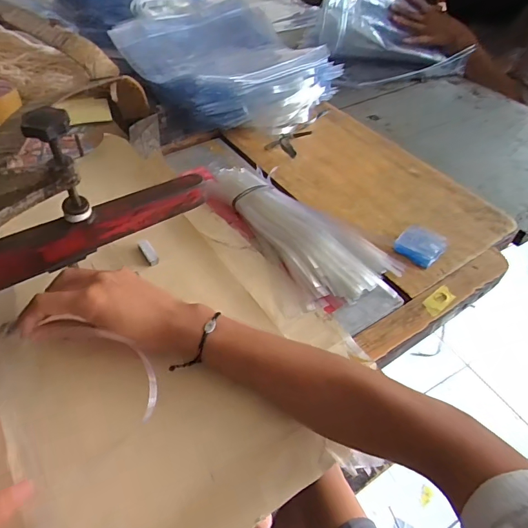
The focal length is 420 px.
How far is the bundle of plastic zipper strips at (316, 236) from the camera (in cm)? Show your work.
Edges: (209, 181), (371, 290)
Actual size ≈ 24.1 cm
Size in the image = √((371 - 209)² + (290 - 181)²) = 195 px
Depth = focal length · actual size / size in the image = 420 · 24.1 / 195 = 51.9 cm
